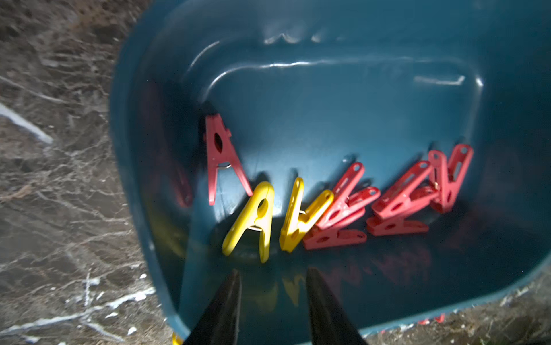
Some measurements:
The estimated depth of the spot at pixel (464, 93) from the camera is 15.2 centimeters.
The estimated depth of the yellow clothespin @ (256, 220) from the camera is 13.7 centimeters.
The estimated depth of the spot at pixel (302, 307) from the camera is 12.3 centimeters.
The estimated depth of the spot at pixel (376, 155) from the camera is 15.6 centimeters.
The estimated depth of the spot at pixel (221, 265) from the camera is 13.6 centimeters.
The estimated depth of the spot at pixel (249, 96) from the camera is 12.6 centimeters.
